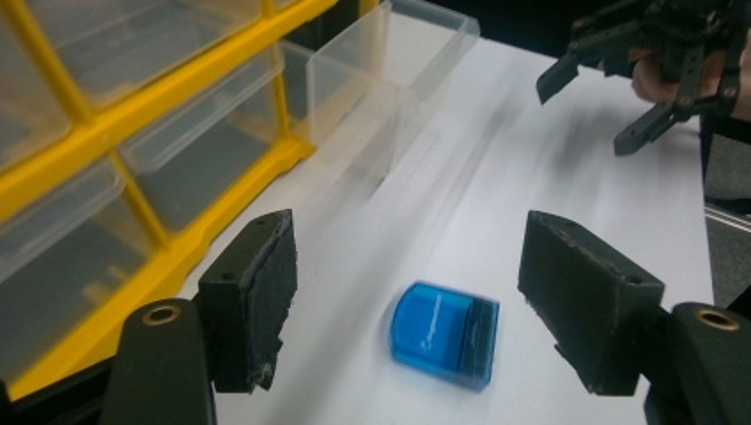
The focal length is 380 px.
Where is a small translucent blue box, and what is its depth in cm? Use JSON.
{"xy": [445, 323], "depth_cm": 22.7}
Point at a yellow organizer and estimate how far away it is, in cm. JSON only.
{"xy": [84, 183], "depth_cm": 16.6}
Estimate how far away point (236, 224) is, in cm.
28.5
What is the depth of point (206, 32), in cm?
19.9
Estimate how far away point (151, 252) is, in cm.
23.0
